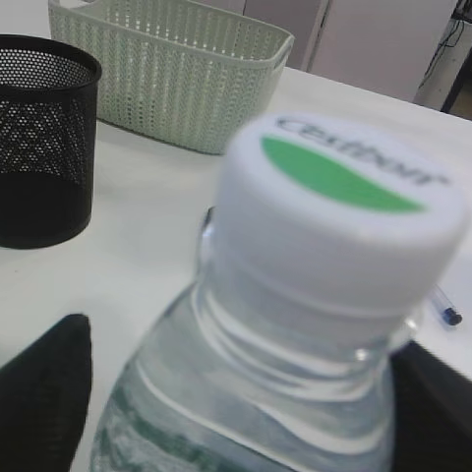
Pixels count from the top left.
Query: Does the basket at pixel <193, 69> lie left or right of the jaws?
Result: Left
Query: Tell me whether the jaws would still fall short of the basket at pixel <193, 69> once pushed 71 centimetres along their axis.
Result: No
